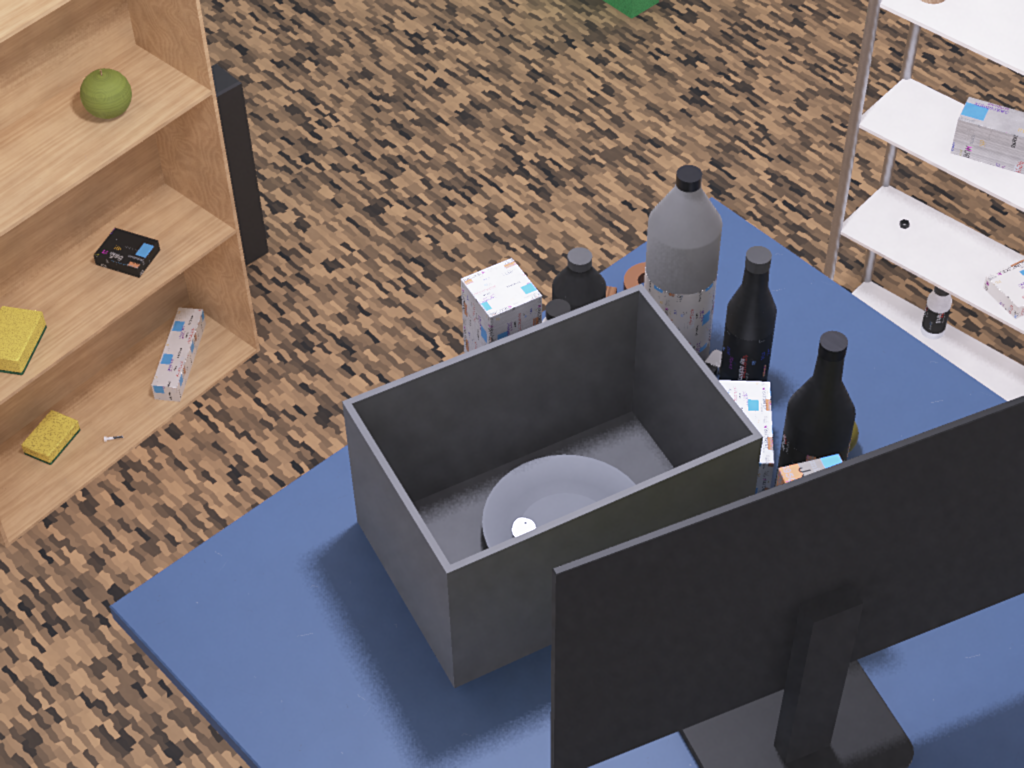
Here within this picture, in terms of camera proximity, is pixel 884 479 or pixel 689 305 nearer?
pixel 884 479

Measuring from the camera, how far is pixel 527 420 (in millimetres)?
2182

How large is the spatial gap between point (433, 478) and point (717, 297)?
1.603ft

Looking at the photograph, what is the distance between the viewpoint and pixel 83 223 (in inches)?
123.48

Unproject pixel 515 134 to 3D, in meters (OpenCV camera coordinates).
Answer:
(0.007, -0.519, 3.801)

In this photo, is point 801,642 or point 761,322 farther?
point 761,322

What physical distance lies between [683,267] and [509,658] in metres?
0.505

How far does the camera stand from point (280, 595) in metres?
2.104

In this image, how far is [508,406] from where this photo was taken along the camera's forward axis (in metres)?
2.145

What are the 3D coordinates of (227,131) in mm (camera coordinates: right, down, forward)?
(-514, -456, 3300)

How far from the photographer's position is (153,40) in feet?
9.730

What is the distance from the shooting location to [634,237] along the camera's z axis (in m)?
3.597

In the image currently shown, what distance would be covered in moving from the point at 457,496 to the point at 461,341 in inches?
49.19

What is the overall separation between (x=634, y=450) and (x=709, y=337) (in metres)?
0.180

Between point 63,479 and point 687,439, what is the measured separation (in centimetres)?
146.0

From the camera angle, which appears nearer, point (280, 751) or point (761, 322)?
point (280, 751)

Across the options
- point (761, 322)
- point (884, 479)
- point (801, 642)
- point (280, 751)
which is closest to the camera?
point (884, 479)

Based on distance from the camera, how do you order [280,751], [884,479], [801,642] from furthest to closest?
[280,751]
[801,642]
[884,479]

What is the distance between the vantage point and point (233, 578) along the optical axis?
212.0 centimetres

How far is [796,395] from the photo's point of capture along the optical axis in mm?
2024

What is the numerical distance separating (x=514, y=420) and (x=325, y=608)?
31.4 centimetres

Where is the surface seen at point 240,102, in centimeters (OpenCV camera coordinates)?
(-48.8, -50.6, 328.1)

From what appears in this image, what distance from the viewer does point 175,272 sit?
3103mm
